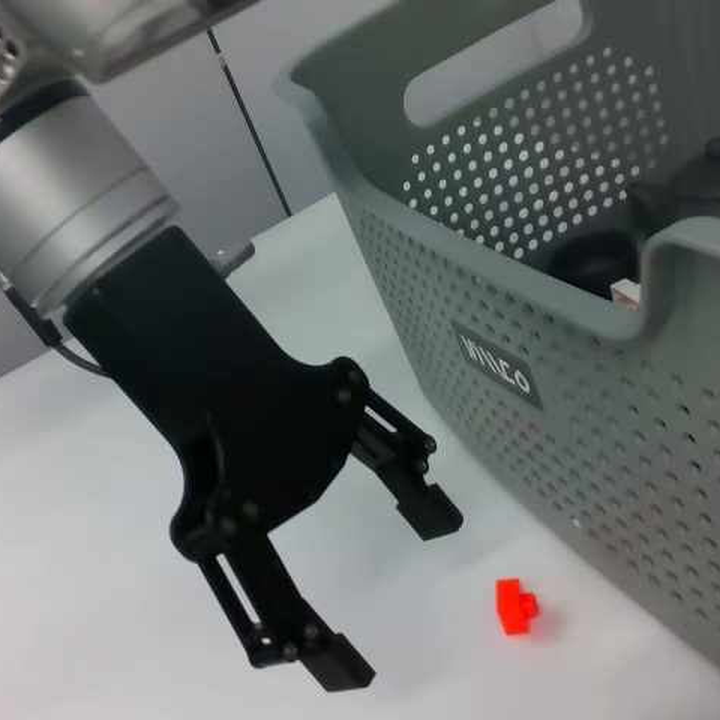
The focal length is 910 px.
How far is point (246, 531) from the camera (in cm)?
28.9
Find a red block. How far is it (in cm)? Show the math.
Pixel: (515, 605)
Endpoints: (514, 578), (520, 634)
Apparent size = √((520 − 514)² + (634 − 578)²) = 56 px
True size ≈ 2.2 cm
Depth = focal length × true size / apparent size = 910 × 2.2 / 56 = 35.8 cm
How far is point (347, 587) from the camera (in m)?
0.421
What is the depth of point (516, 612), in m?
0.359
